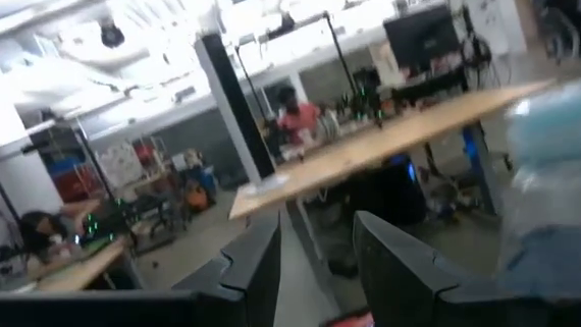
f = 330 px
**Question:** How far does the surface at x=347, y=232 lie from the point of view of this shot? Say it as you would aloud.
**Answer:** seven feet

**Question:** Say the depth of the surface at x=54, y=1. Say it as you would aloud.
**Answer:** seven feet

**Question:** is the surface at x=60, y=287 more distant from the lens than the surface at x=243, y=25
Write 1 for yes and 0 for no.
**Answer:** 0

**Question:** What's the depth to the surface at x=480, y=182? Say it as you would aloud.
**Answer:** seven feet

